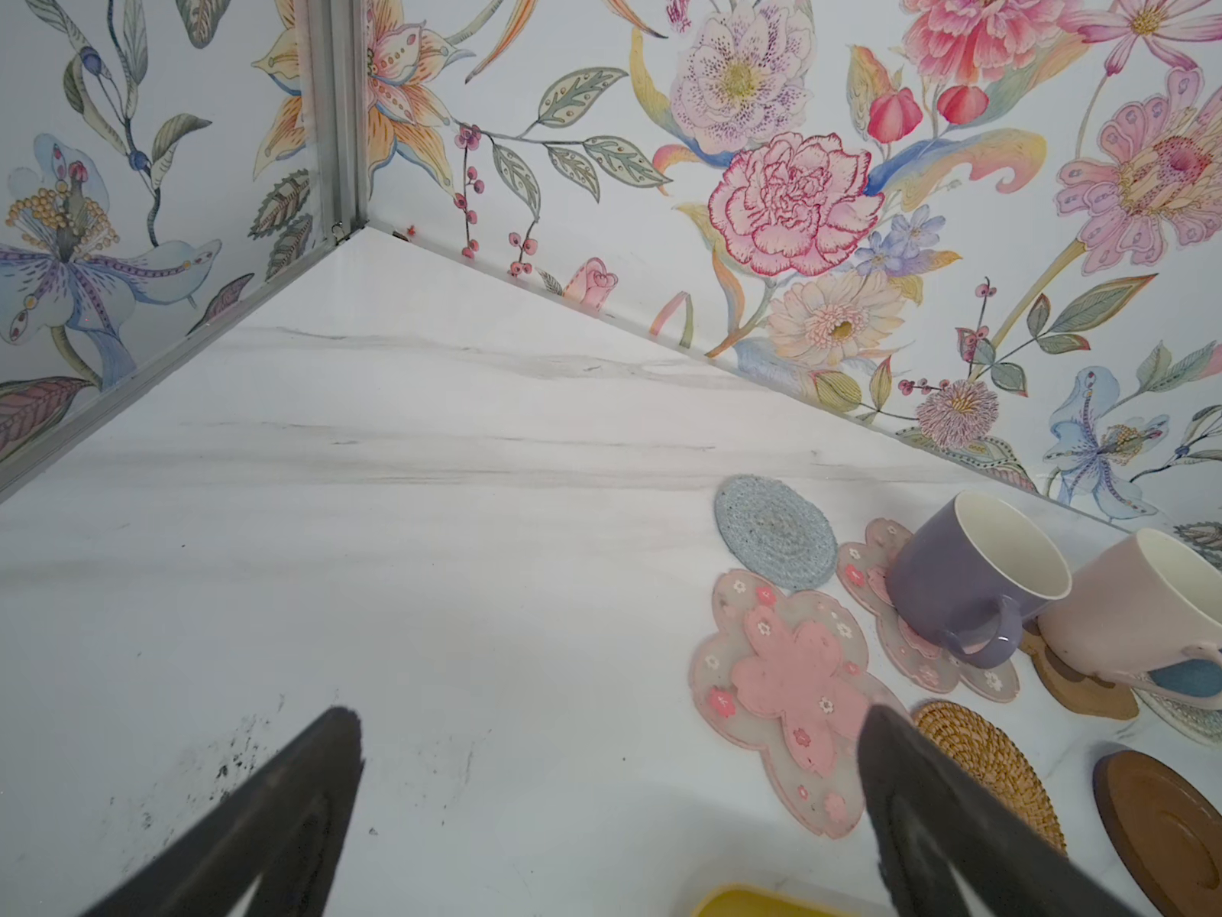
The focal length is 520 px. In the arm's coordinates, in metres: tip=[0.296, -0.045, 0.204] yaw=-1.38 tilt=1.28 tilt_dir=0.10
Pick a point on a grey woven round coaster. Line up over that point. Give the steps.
Grey woven round coaster: at (777, 533)
Where the gripper would land: (473, 902)
Offset right in the image: about 0.206 m
Offset up in the image: about 0.223 m
Image right, in the arm's axes = (cos(yaw), sin(yaw)) = (cos(-1.38), sin(-1.38)) = (0.190, -0.982)
Image up, in the arm's axes = (-sin(yaw), cos(yaw)) = (0.982, 0.190)
Move = offset right * image right + offset up * image up = 0.206 * (0.190, -0.982) + 0.223 * (0.982, 0.190) = (0.258, -0.160) m
New position = tip + move = (0.296, -0.045) + (0.258, -0.160) = (0.554, -0.205) m
Distance to move = sqrt(0.258^2 + (-0.160)^2) = 0.304 m
Already lined up (within 0.02 m)? 0.304 >= 0.02, so no
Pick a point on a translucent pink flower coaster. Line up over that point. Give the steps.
Translucent pink flower coaster: at (787, 692)
Where the gripper would land: (473, 902)
Offset right in the image: about 0.184 m
Offset up in the image: about 0.102 m
Image right, in the arm's axes = (cos(yaw), sin(yaw)) = (cos(-1.38), sin(-1.38)) = (0.190, -0.982)
Image up, in the arm's axes = (-sin(yaw), cos(yaw)) = (0.982, 0.190)
Move = offset right * image right + offset up * image up = 0.184 * (0.190, -0.982) + 0.102 * (0.982, 0.190) = (0.135, -0.161) m
New position = tip + move = (0.296, -0.045) + (0.135, -0.161) = (0.431, -0.206) m
Distance to move = sqrt(0.135^2 + (-0.161)^2) = 0.210 m
Already lined up (within 0.02 m)? 0.210 >= 0.02, so no
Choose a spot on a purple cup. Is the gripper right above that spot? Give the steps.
Purple cup: at (976, 575)
Where the gripper would land: (473, 902)
Offset right in the image: about 0.301 m
Offset up in the image: about 0.159 m
Image right, in the arm's axes = (cos(yaw), sin(yaw)) = (cos(-1.38), sin(-1.38)) = (0.190, -0.982)
Image up, in the arm's axes = (-sin(yaw), cos(yaw)) = (0.982, 0.190)
Move = offset right * image right + offset up * image up = 0.301 * (0.190, -0.982) + 0.159 * (0.982, 0.190) = (0.213, -0.265) m
New position = tip + move = (0.296, -0.045) + (0.213, -0.265) = (0.509, -0.310) m
Distance to move = sqrt(0.213^2 + (-0.265)^2) = 0.340 m
Lined up (within 0.02 m)? 0.340 >= 0.02, so no
